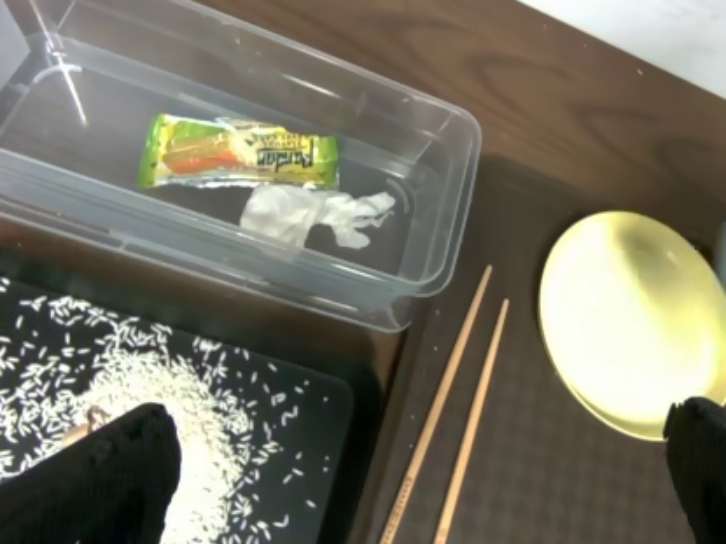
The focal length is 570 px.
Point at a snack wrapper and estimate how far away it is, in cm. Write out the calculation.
Pixel: (233, 151)
Endpoints: (146, 150), (338, 153)
Span in pixels = √((338 − 146)² + (153 − 150)²) = 192 px
True span ≈ 13.3 cm
Distance from the camera = focal length × true span / span in pixels = 570 × 13.3 / 192 = 39.5 cm
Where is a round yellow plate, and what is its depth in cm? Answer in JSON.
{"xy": [634, 306], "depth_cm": 48.0}
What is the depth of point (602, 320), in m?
0.47
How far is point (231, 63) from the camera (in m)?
0.39
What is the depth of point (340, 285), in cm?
36.0
